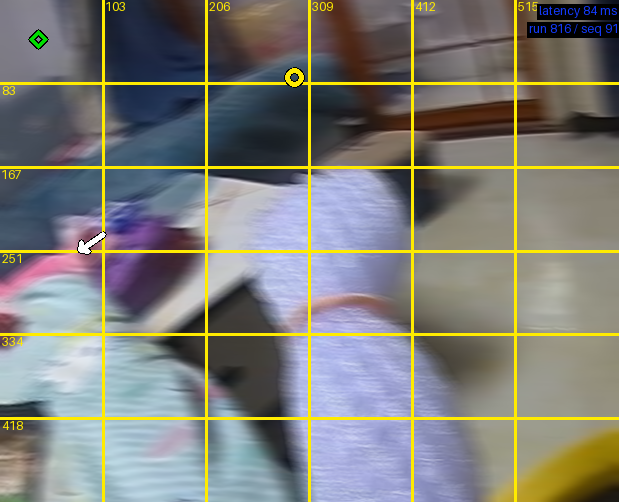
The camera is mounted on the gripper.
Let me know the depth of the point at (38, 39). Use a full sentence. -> In this image, the depth of the point at (38, 39) is roughly 3.07 metres.
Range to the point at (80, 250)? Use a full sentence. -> The point at (80, 250) appears at a camera distance of 0.80 metres.
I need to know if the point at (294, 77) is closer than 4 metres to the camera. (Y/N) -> Y
